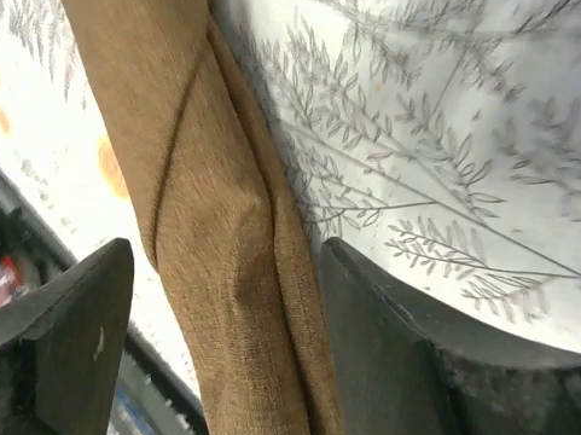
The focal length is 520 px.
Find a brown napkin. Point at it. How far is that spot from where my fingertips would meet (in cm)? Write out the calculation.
Where the fingertips would meet: pixel (225, 248), depth ≈ 14.9 cm
Brown napkin: pixel (225, 243), depth ≈ 18.5 cm
Forward = object depth - fingertip depth = 18.5 - 14.9 = 3.6 cm
Right of the fingertips ≈ 0.0 cm
Down from the fingertips ≈ 0.3 cm
Straight-line distance = √(forward² + right² + down²) = √(3.6² + 0.0² + 0.3²) = 3.6 cm
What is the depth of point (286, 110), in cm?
18.2
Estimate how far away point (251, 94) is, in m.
0.187
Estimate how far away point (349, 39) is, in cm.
15.3
